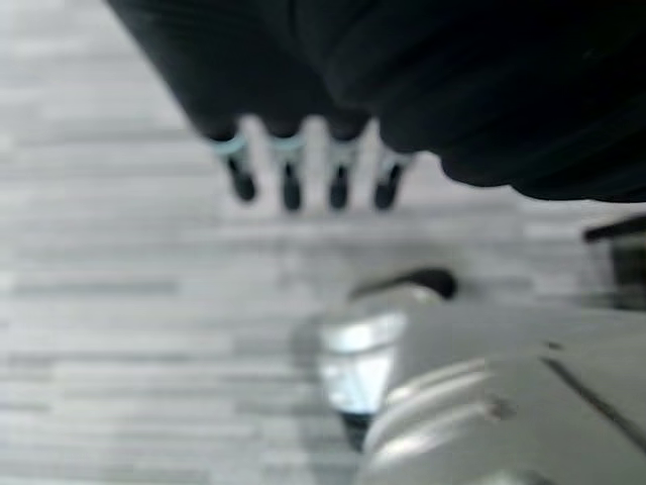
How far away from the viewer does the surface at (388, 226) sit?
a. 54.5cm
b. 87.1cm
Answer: a
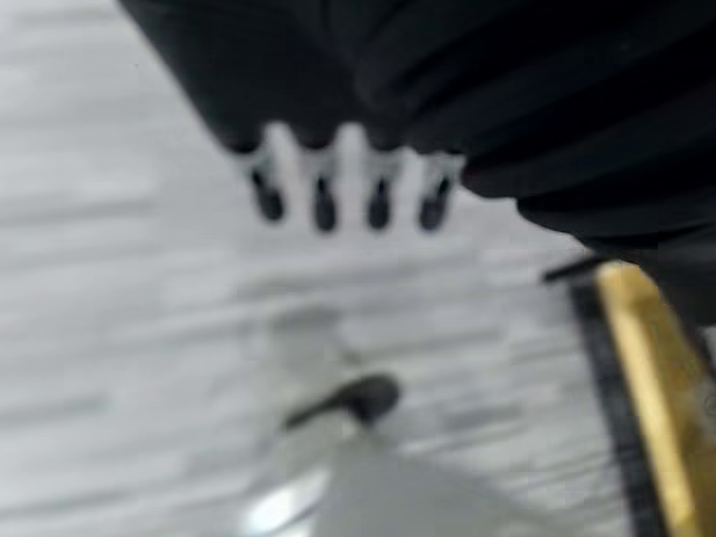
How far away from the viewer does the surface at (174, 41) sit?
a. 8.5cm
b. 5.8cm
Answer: a
